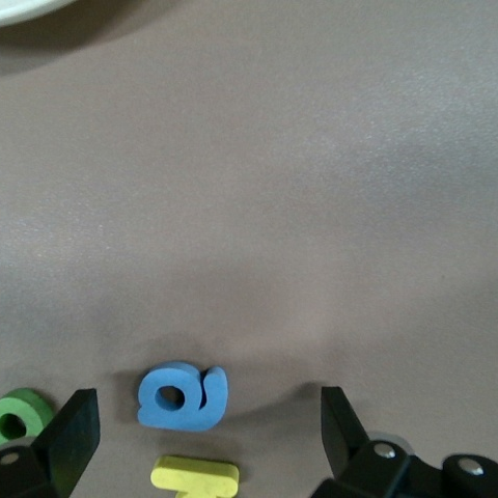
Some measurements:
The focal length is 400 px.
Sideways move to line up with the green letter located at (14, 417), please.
79 mm to the left.

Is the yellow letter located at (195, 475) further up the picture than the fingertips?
No.

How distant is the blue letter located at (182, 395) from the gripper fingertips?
roughly 13 mm

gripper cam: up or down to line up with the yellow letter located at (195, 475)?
Move the hand down.

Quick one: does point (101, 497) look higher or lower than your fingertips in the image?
Point (101, 497) is lower in the image.

